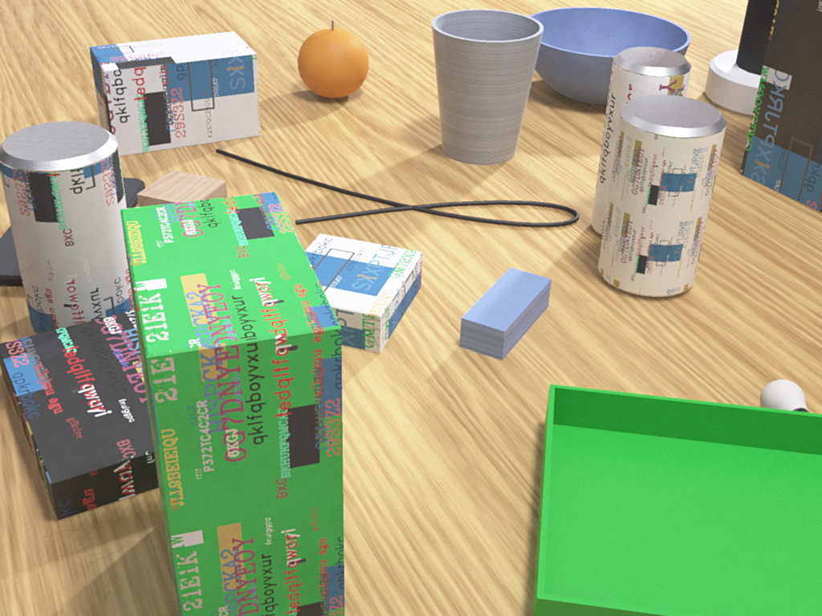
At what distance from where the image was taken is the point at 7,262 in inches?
26.84

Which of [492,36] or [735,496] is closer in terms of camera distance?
[735,496]

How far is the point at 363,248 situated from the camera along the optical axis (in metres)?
0.672

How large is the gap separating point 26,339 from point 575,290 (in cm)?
35.0

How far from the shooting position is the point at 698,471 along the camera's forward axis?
52.8cm

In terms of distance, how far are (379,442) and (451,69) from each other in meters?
0.382

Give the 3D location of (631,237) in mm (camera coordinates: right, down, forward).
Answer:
(144, -46, 659)

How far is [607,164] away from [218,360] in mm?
461

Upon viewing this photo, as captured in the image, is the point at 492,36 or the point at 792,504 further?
the point at 492,36

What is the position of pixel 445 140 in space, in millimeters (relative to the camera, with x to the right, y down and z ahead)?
(29, -143, 867)

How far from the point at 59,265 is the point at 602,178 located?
0.379 meters

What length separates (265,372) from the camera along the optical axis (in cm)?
33.4

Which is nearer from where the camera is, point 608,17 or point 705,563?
point 705,563

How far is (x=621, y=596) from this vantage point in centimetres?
45.5

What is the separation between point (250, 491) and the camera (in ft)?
1.175

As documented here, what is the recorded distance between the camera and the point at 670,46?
101.3 cm

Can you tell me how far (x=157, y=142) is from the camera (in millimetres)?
862

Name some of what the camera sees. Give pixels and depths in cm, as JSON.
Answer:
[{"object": "bowl", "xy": [598, 39], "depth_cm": 106.0}, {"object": "can", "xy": [660, 194], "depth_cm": 63.6}]
